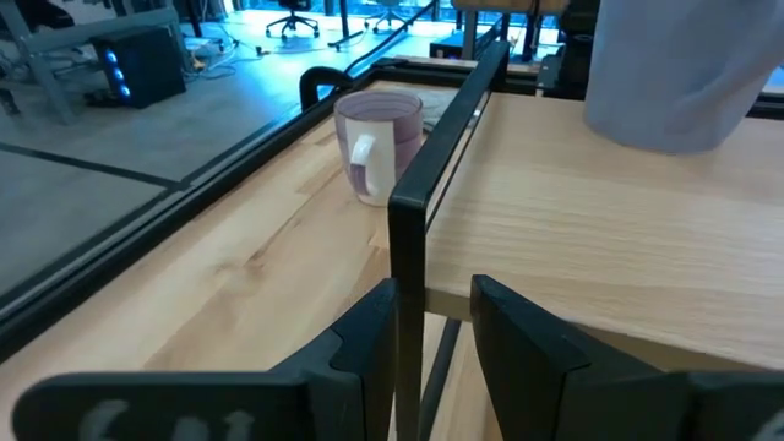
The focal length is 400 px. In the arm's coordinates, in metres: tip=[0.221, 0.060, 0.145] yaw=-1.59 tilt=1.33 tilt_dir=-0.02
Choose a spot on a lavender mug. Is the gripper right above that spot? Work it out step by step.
Lavender mug: at (377, 147)
Where the gripper would land: (430, 326)
Gap right in the image ≈ -0.028 m
Gap up in the image ≈ 0.263 m
Image right, in the arm's axes = (cos(yaw), sin(yaw)) = (cos(-1.59), sin(-1.59)) = (-0.019, -1.000)
Image up, in the arm's axes = (-sin(yaw), cos(yaw)) = (1.000, -0.019)
Move = gap right * image right + gap up * image up = -0.028 * (-0.019, -1.000) + 0.263 * (1.000, -0.019) = (0.264, 0.023) m
New position = tip + move = (0.221, 0.060) + (0.264, 0.023) = (0.485, 0.083) m
Distance to move = sqrt(0.264^2 + 0.023^2) = 0.265 m
Lined up (within 0.02 m)? 0.265 >= 0.02, so no
